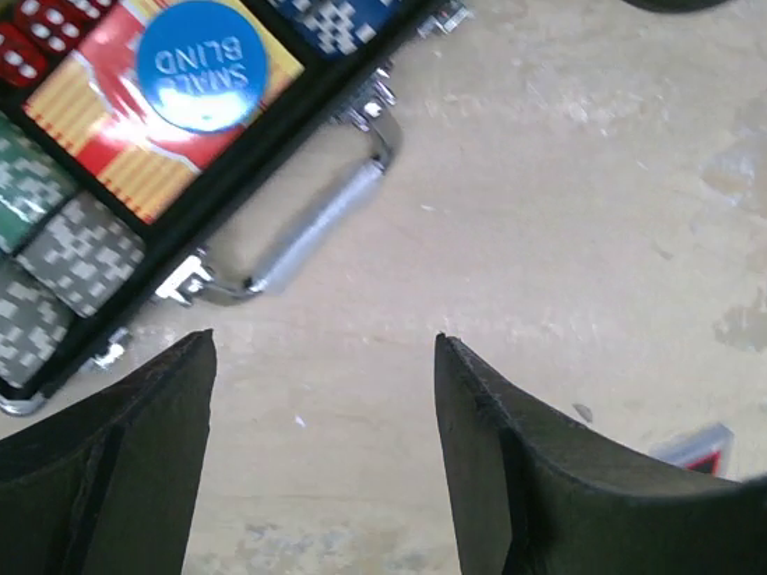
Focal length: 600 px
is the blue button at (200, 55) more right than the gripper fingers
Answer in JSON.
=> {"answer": false}
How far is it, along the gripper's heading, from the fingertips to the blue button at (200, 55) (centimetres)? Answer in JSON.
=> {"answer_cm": 12.5}
